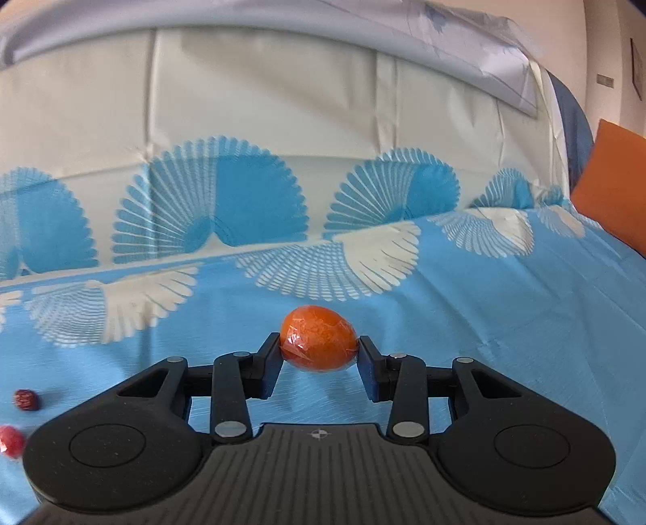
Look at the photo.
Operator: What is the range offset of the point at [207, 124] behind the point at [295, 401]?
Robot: 4 inches
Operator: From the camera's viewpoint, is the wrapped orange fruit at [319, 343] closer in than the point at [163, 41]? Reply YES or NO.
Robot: YES
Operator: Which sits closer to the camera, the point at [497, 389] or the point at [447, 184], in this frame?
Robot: The point at [497, 389]
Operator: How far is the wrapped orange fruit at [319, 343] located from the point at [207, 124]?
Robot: 13 inches
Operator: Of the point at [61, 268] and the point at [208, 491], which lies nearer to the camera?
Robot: The point at [208, 491]
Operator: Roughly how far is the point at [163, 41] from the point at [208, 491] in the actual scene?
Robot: 17 inches
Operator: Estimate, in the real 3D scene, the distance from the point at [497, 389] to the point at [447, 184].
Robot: 19 inches
